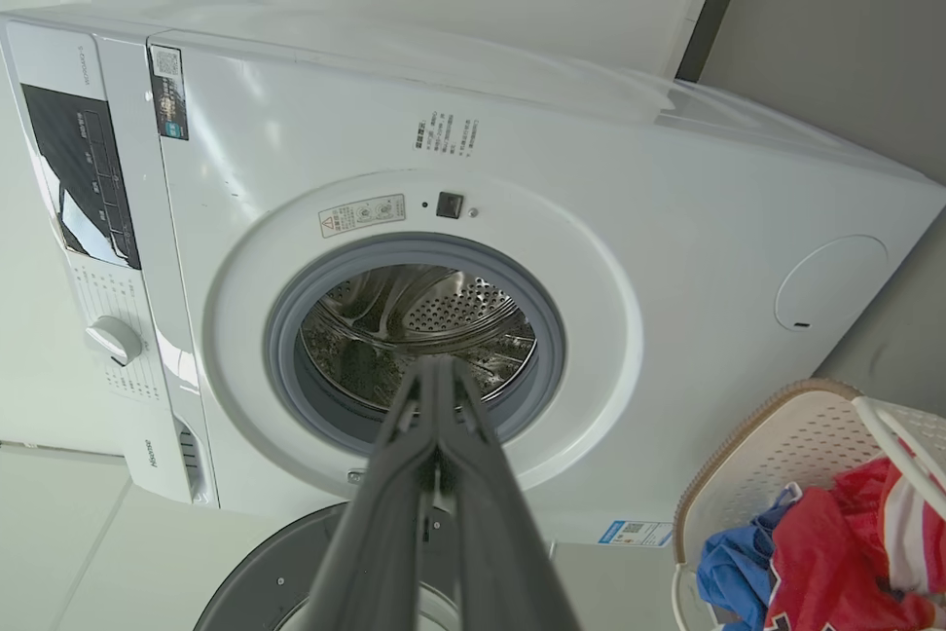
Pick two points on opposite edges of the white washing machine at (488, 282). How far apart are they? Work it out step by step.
True span: about 82.1 cm
Edges: (58, 243), (855, 317)
Span in pixels = sqrt((855 - 58)^2 + (317 - 243)^2) = 800 px
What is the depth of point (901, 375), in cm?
47.5
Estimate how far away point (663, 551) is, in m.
0.847
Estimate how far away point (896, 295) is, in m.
0.487
